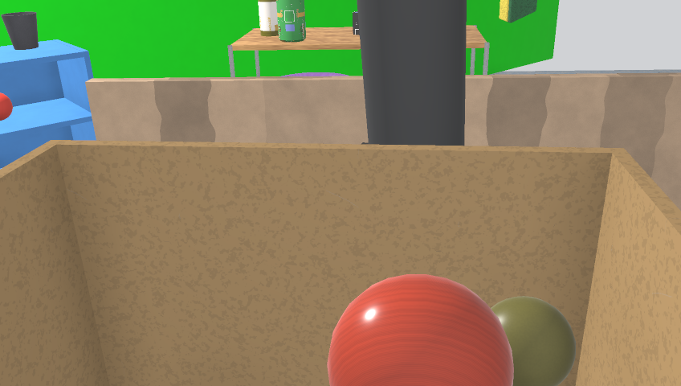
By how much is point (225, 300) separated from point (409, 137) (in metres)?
0.176

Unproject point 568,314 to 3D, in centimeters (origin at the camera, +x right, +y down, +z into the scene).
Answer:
(12.4, 6.5, 33.2)

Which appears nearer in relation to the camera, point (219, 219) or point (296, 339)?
point (219, 219)

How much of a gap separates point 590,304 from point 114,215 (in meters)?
0.263

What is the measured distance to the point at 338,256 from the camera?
33.5cm

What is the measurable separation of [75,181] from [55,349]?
92 millimetres

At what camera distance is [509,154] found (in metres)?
0.301

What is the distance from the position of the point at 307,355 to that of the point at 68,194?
164 millimetres

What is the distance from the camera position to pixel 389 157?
1.013 ft

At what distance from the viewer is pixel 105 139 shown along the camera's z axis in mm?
828

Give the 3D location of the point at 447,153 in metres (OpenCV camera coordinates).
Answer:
(0.053, -0.019, 0.304)

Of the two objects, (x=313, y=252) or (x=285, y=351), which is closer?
(x=313, y=252)

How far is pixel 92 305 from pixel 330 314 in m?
0.145

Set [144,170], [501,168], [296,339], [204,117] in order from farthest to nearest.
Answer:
[204,117] > [296,339] > [144,170] > [501,168]

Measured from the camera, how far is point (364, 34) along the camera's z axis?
420 millimetres

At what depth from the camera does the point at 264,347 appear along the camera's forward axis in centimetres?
36.6

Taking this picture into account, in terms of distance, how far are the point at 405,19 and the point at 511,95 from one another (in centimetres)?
40.7

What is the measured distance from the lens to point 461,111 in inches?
17.69

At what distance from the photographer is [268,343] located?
0.365m

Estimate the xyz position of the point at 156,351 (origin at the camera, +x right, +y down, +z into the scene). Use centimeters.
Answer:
(-11.4, 9.8, 37.8)

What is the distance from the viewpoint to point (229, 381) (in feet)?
1.247

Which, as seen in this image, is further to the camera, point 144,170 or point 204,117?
point 204,117

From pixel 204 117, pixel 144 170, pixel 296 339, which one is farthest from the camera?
pixel 204 117
